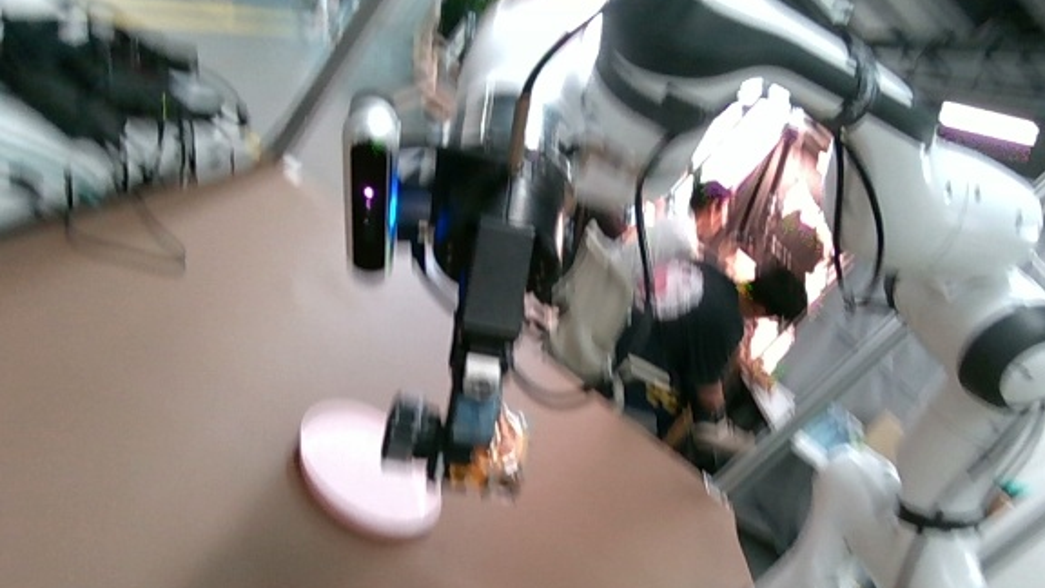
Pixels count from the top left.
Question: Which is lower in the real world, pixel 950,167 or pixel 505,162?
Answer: pixel 505,162

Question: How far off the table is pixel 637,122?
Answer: 51.1cm

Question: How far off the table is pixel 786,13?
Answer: 62.4cm

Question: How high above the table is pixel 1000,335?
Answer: 58.1cm

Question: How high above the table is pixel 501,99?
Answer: 46.2cm

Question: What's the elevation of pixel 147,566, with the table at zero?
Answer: 0.0cm

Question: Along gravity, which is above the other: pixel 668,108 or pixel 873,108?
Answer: pixel 873,108

